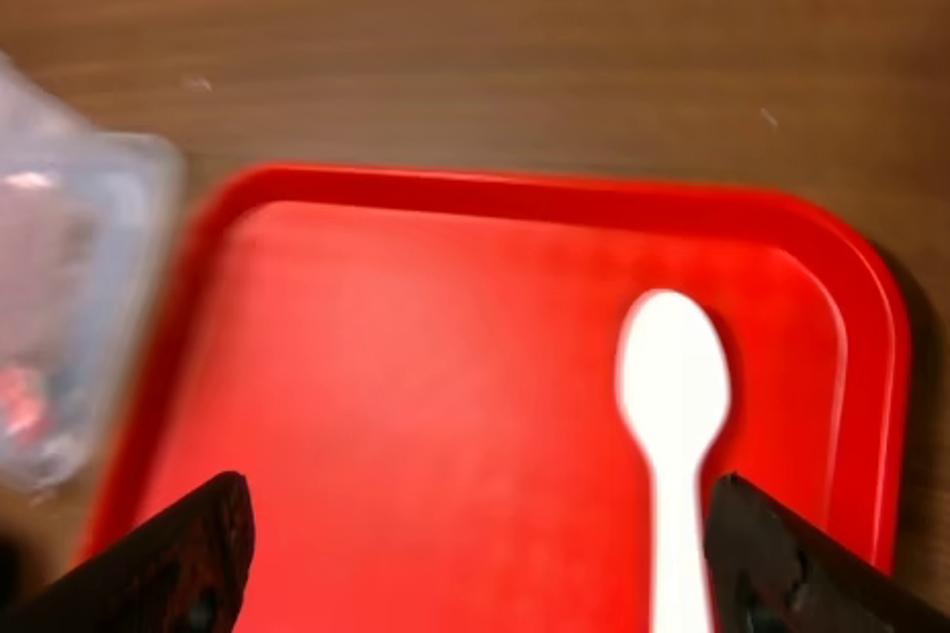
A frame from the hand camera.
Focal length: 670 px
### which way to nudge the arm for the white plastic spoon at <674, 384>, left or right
To grasp the white plastic spoon at <674, 384>, the jaws have to slide right.

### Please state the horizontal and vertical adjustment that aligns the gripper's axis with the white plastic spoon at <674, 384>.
The sideways and vertical offset from the gripper's axis to the white plastic spoon at <674, 384> is 2.5 in right and 2.1 in down.

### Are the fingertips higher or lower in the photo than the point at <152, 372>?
In the photo, the fingertips appear lower than the point at <152, 372>.

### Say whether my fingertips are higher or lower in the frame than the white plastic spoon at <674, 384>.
The fingertips are lower in the frame.

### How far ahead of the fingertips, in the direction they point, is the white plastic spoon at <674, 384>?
Ignoring sideways offset, the white plastic spoon at <674, 384> is ahead of the fingertips along the tool axis by 4.2 in.

